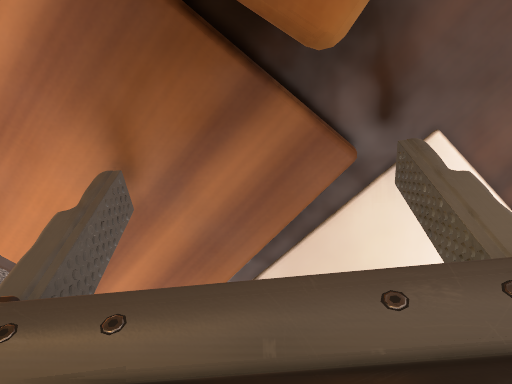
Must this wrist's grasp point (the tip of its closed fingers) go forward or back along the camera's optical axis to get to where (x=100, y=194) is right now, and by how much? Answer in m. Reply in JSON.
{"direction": "back", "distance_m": 0.019}

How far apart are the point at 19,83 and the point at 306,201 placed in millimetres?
132

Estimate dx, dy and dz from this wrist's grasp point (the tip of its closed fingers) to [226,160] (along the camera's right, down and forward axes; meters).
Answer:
(-0.015, -0.008, 0.013)

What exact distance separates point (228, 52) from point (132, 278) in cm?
12.9

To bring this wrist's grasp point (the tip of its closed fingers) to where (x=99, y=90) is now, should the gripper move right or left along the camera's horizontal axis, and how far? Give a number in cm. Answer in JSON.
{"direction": "left", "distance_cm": 6.5}

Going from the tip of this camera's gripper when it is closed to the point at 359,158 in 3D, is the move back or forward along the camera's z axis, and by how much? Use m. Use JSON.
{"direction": "forward", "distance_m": 0.024}

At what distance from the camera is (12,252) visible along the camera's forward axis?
0.204 m

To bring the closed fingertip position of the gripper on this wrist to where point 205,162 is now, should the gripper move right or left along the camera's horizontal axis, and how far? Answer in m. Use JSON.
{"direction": "left", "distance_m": 0.024}

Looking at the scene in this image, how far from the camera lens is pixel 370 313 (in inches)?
2.65

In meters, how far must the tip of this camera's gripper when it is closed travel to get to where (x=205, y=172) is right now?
0.030

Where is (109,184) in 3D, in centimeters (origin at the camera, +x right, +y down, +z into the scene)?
(-5.6, -0.3, 15.1)

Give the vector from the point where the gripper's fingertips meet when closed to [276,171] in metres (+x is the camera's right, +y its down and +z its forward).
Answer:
(0.008, -0.003, 0.016)

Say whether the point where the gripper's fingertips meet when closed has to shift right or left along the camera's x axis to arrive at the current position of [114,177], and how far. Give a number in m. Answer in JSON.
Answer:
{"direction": "left", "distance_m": 0.057}

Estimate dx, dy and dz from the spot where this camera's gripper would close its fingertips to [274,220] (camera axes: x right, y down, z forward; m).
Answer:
(0.008, 0.020, 0.030)

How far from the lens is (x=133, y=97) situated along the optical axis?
163 mm

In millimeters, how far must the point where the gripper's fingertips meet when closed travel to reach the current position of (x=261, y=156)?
16

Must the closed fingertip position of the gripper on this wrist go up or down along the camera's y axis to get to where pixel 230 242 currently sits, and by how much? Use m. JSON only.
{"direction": "down", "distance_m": 0.032}

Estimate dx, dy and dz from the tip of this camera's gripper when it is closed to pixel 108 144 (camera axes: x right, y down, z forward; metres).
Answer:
(-0.066, -0.014, 0.009)

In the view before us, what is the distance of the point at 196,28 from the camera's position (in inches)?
5.88

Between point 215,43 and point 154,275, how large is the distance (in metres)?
0.124
